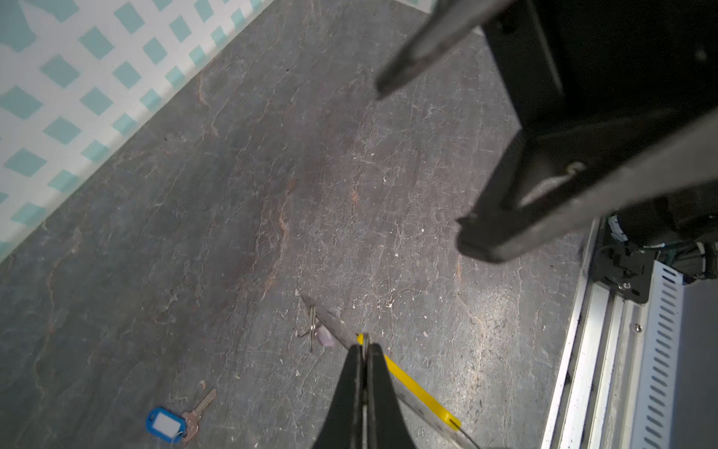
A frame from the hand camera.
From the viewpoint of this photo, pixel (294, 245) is 35.8 centimeters away.
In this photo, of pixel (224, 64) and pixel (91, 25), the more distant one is pixel (224, 64).
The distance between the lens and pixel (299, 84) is 45.9 centimeters.
